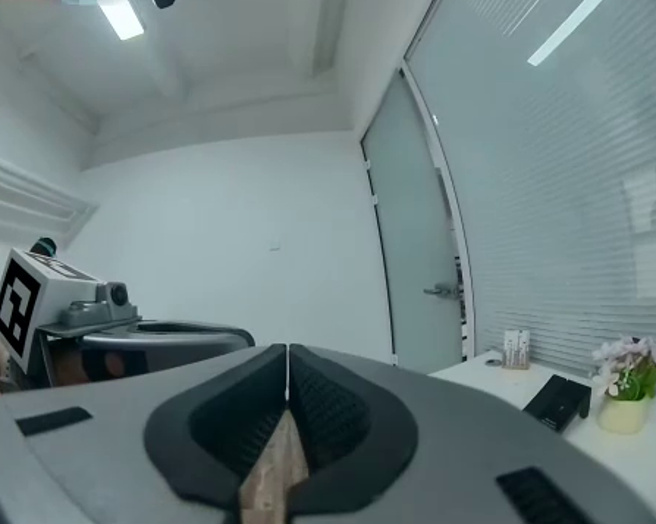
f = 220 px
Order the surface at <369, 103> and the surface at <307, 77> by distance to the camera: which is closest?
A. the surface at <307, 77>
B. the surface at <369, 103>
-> B.
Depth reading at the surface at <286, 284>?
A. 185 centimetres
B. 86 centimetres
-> A.
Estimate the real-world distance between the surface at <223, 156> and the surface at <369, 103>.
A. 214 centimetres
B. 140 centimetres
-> B.
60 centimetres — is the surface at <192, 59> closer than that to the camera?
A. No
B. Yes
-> A.
